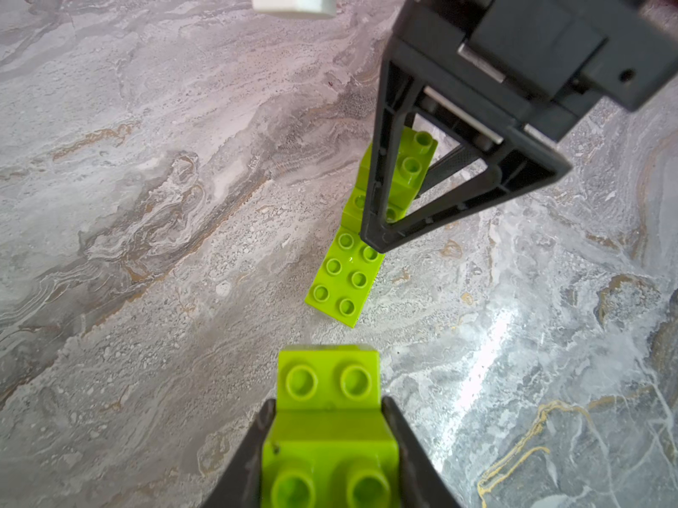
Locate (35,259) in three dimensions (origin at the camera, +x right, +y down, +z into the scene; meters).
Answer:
(-0.218, 0.004, 0.198)

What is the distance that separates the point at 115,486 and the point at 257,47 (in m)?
0.325

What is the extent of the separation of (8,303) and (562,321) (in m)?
0.384

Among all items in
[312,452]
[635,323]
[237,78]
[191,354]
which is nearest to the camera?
[312,452]

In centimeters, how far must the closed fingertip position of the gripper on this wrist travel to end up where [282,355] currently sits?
2.6

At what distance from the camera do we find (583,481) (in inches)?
7.11

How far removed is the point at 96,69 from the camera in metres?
0.243

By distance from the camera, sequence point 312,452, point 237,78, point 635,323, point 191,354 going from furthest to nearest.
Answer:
point 237,78 > point 635,323 > point 191,354 > point 312,452

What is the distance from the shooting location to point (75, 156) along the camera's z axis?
220 mm

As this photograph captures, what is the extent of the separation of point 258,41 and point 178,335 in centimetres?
24.8

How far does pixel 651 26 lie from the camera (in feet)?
0.213

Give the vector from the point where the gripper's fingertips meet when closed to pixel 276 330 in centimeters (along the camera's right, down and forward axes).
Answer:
(-3.9, 0.0, 9.8)

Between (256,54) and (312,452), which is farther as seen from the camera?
(256,54)

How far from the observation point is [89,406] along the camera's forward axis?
17.6cm

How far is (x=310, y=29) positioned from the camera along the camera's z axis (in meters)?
0.265

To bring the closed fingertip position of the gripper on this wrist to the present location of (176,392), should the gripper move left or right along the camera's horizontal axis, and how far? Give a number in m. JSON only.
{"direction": "left", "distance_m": 0.101}

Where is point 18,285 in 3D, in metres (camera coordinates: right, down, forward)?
(-0.225, 0.020, 0.192)

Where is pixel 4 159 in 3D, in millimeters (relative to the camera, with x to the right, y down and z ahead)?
(-266, -70, 217)

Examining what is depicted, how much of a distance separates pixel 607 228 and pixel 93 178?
0.400m

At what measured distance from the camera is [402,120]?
0.100m

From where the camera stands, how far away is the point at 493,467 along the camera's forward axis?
180 mm

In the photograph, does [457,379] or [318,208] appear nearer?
[457,379]

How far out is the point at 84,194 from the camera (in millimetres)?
212

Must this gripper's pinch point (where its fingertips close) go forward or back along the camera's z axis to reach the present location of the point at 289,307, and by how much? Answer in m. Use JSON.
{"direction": "forward", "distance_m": 0.102}

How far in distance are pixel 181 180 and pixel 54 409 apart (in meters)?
0.162

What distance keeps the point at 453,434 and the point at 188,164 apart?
261 millimetres

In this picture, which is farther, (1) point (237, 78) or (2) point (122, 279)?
(1) point (237, 78)
